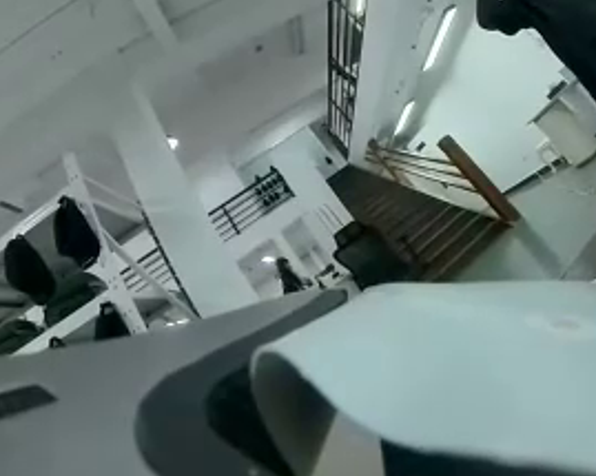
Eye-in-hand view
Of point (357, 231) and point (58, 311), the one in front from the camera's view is point (58, 311).
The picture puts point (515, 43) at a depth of 2.89 meters.
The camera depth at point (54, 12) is 1.38 meters.
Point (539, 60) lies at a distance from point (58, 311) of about 4.52 meters.
